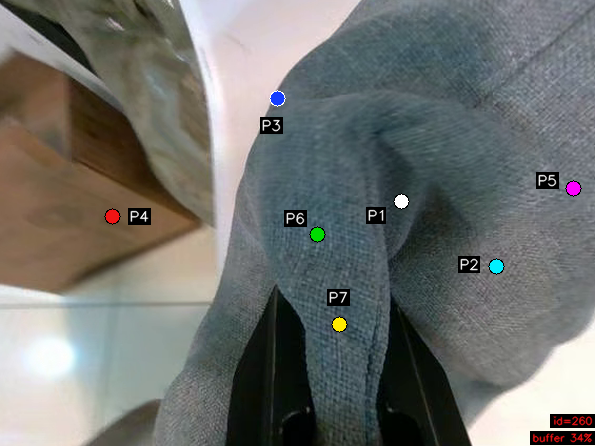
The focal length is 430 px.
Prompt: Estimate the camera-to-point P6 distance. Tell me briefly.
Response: That's 6.7 cm.

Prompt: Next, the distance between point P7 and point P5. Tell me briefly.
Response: My estimate is 5.5 cm.

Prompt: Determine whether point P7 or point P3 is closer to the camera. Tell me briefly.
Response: Point P7 is in front.

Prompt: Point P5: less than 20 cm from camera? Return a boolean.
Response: true

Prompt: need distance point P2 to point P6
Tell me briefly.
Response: I'd say 4.8 cm.

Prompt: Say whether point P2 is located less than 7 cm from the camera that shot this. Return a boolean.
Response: false

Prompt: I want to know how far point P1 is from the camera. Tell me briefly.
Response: That's 8.1 cm.

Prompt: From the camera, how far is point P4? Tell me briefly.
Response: 77.9 cm or so.

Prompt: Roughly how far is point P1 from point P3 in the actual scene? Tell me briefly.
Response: Best guess: 3.6 cm.

